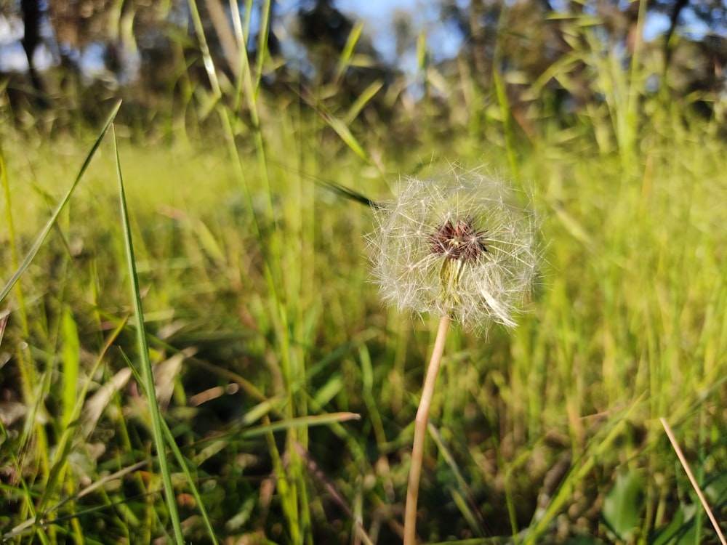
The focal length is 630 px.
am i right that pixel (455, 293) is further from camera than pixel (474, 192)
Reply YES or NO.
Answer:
NO
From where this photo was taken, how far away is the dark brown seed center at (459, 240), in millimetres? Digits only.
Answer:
150
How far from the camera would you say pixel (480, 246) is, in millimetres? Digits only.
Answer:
152
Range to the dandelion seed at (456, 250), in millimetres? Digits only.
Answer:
150
